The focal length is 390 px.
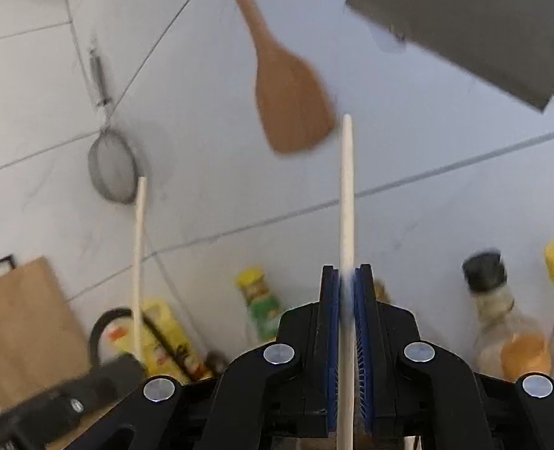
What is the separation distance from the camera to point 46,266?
674mm

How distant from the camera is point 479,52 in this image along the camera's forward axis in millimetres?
225

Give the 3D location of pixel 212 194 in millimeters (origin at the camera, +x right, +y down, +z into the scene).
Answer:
(-93, -42, 553)

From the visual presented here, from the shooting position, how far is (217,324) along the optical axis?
754 mm

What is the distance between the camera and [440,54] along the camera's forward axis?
25.0cm

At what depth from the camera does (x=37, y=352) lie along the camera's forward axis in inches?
24.51

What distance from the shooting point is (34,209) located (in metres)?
0.688

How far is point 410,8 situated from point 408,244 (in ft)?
0.699

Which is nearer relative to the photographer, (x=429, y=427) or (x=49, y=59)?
(x=429, y=427)

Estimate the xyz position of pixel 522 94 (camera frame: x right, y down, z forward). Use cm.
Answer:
(17.1, -8.9, 22.0)

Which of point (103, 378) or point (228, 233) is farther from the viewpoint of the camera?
point (228, 233)

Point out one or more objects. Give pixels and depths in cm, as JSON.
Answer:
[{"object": "strainer", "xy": [112, 167], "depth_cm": 69.1}]

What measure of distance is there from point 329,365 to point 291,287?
43.2cm

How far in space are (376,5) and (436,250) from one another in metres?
0.221

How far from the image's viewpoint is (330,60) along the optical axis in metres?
0.323

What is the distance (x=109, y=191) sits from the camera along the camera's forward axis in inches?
28.15

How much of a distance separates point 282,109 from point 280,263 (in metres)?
0.208

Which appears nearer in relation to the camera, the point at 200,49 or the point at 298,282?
the point at 200,49
